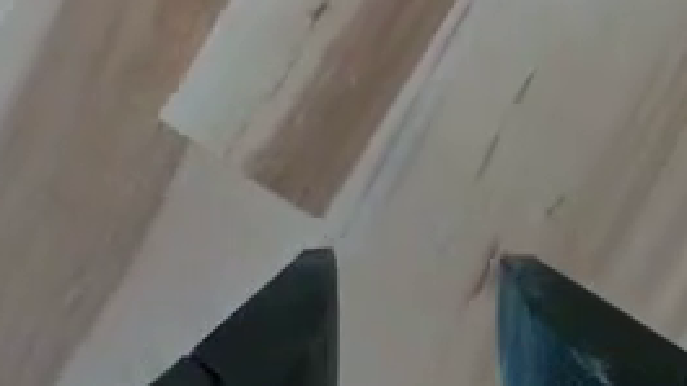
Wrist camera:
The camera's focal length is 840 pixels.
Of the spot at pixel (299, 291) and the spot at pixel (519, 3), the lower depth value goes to the spot at pixel (299, 291).
